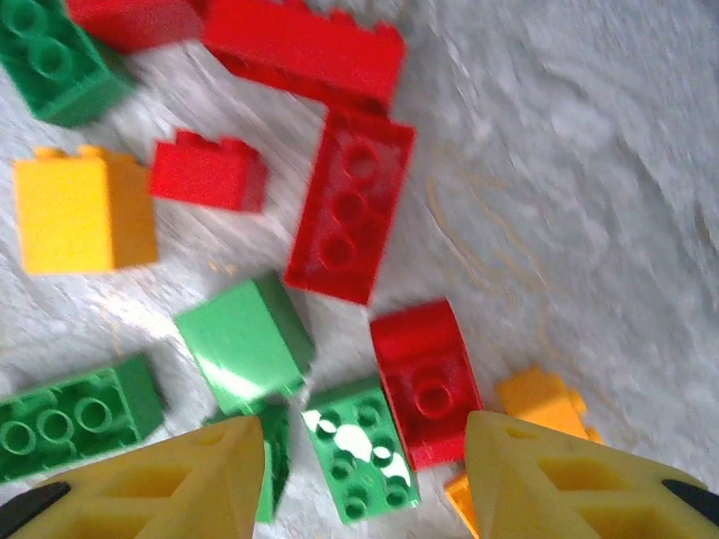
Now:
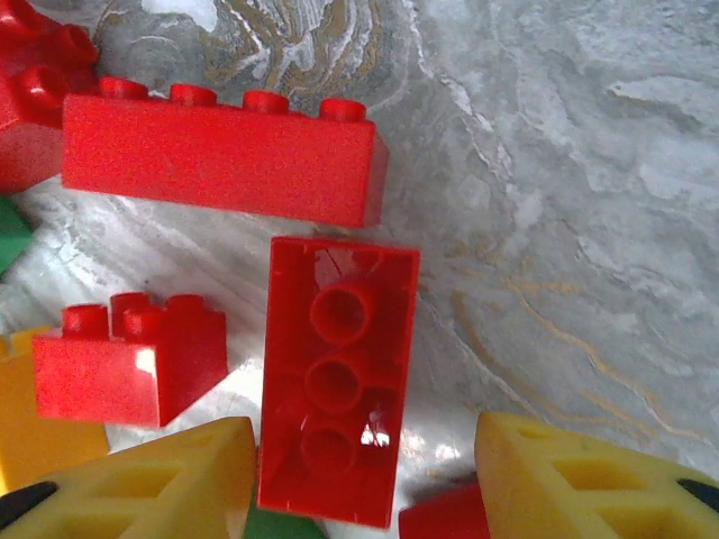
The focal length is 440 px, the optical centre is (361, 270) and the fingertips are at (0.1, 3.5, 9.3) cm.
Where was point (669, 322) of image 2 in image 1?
[554, 215]
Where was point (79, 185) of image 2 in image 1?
[214, 46]
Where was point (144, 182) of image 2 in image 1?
[259, 51]
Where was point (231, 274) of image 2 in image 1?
[277, 140]
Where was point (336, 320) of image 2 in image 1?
[357, 168]
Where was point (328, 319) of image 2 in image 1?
[353, 166]
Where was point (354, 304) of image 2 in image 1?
[370, 160]
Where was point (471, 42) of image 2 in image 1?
[465, 17]
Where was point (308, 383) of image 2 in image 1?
[334, 205]
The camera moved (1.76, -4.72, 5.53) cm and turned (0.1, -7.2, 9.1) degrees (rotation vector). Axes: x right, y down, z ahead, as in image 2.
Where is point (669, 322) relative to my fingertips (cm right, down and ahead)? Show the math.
Same point in image 1: (554, 215)
Lens distortion: small
Without the rotation = (554, 215) rotated by (-0.1, 7.2, -9.1) degrees = (612, 176)
Parallax in y = 176 − 322 = -146 px
Pixels from centre = 176 − 270 = -94 px
Depth = (focal length × move down − pixels from centre × move ahead) ÷ parallax = (440 × (-4.72) − (-94) × 5.53) ÷ (-146) = (-2076.8 − (-519.82)) ÷ (-146) = -1556.98 ÷ (-146) = 10.7 cm
Right of the camera = (x − centre x) × depth ÷ focal length = (669 − 361) × 10.7 ÷ 440 = 7.5 cm
Down from the camera = (y − centre y) × depth ÷ focal length = (322 − 270) × 10.7 ÷ 440 = 1.3 cm
Offset = (right, down, depth) − fingertips = (7.5, 1.3, 10.7) − (0.1, 3.5, 9.3) = (7.4, -2.2, 1.4) cm
Would the fingertips close on that exact spot? no
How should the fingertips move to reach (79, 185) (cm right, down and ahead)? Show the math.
Same point in image 1: (214, 46)
Lens distortion: small
Without the rotation = (214, 46) rotated by (-0.1, 7.2, -9.1) degrees = (241, 76)
Parallax in x = 241 − 79 = 162 px
Pixels from centre = 241 − 361 = -120 px
Depth = (focal length × move right − pixels from centre × move ahead) ÷ parallax = (440 × 1.76 − (-120) × 5.53) ÷ 162 = (774.4 − (-663.6)) ÷ 162 = 1438 ÷ 162 = 8.9 cm
Right of the camera = (x − centre x) × depth ÷ focal length = (79 − 361) × 8.9 ÷ 440 = -5.7 cm
Down from the camera = (y − centre y) × depth ÷ focal length = (185 − 270) × 8.9 ÷ 440 = -1.7 cm
Offset = (right, down, depth) − fingertips = (-5.7, -1.7, 8.9) − (0.1, 3.5, 9.3) = (-5.8, -5.2, -0.4) cm
Would the fingertips close on that exact spot? no
